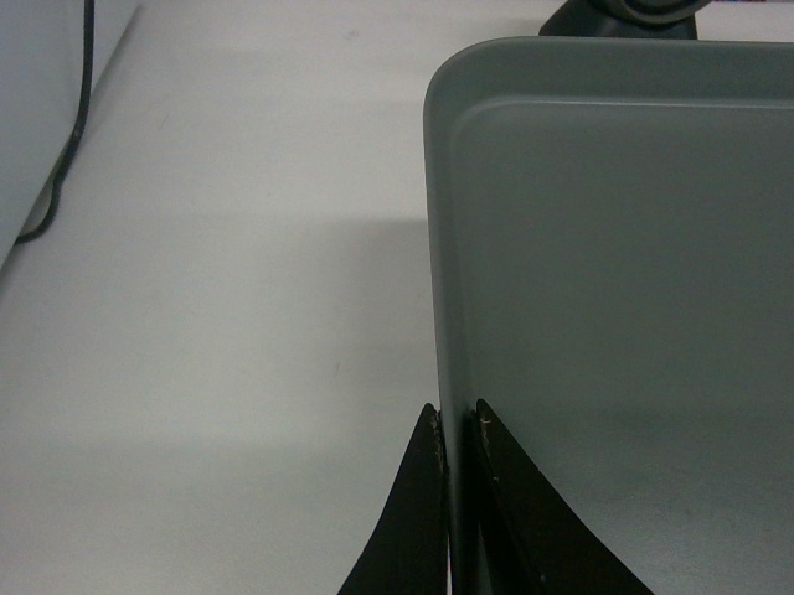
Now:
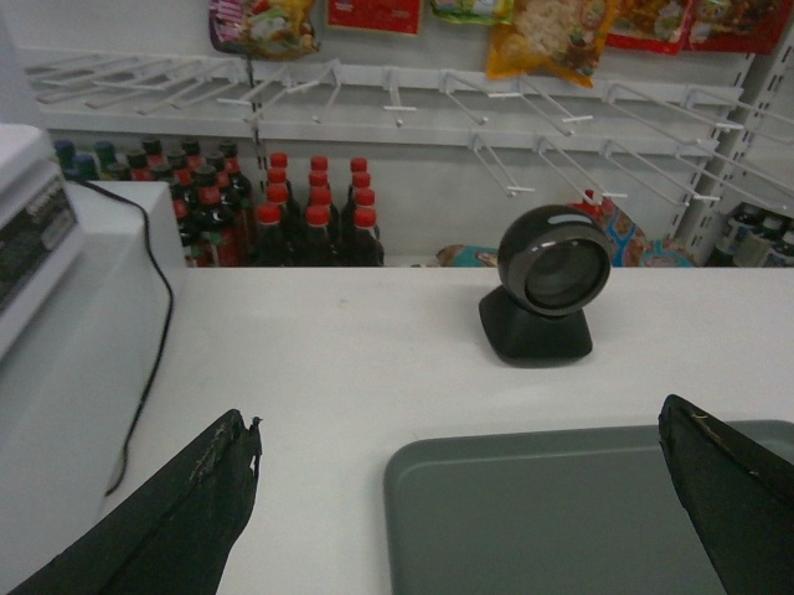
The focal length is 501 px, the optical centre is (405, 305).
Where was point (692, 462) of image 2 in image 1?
on the gripper
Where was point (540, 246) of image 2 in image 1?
out of view
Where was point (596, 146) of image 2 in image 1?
out of view
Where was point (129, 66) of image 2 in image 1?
out of view
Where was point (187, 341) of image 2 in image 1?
[145, 73]
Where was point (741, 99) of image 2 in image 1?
out of view
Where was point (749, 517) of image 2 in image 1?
on the gripper
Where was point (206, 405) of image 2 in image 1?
[164, 144]
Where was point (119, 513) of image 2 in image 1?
on the gripper
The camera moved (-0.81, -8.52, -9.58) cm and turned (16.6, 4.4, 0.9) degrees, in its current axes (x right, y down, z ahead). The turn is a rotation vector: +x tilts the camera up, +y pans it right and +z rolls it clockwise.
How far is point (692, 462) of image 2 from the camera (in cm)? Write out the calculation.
In image 1: it moves with the camera, so can't triangulate
Depth ≈ 9.0 cm
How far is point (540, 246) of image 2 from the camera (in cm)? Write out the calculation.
In image 1: out of view, so can't triangulate
Depth ≈ 39.4 cm
